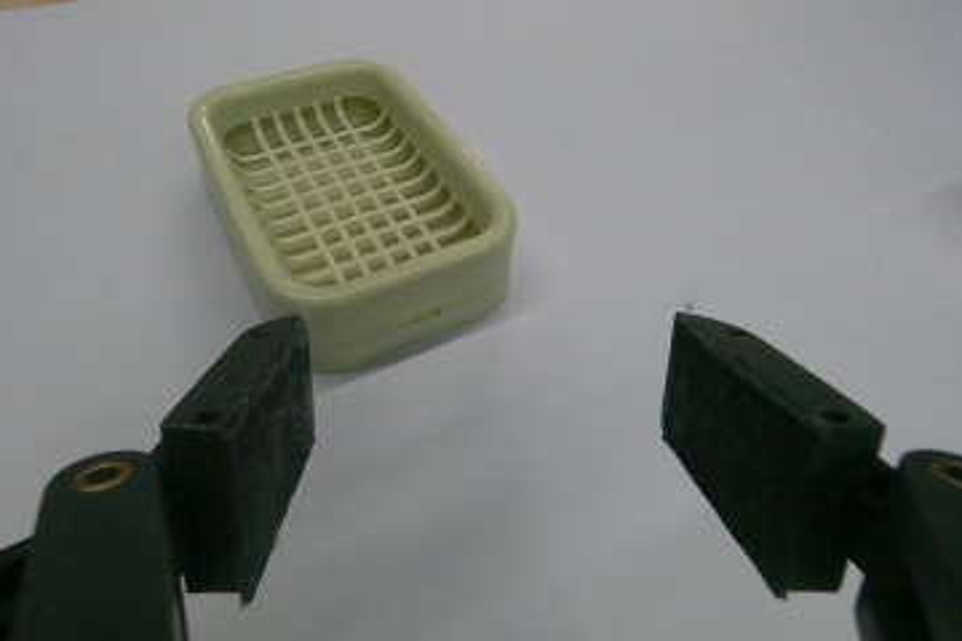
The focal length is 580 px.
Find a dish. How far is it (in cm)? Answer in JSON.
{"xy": [351, 201], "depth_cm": 20.8}
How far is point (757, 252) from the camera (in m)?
0.225
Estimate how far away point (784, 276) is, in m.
0.218
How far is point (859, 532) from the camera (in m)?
0.067
